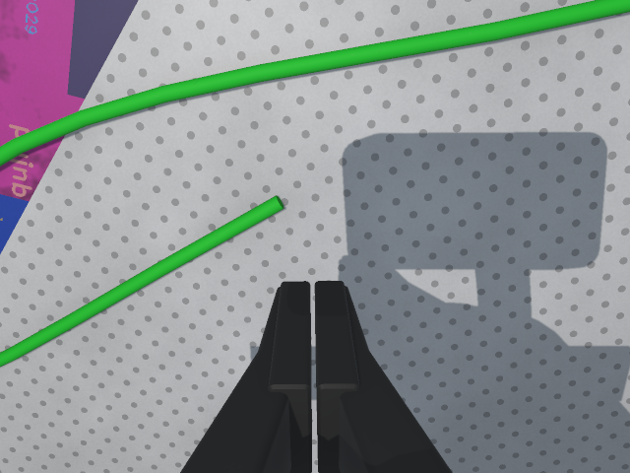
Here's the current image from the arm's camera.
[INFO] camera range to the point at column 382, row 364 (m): 0.197
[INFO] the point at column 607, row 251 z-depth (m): 0.179
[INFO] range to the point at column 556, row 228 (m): 0.176
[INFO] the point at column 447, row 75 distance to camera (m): 0.160
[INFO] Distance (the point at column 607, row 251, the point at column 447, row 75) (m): 0.088
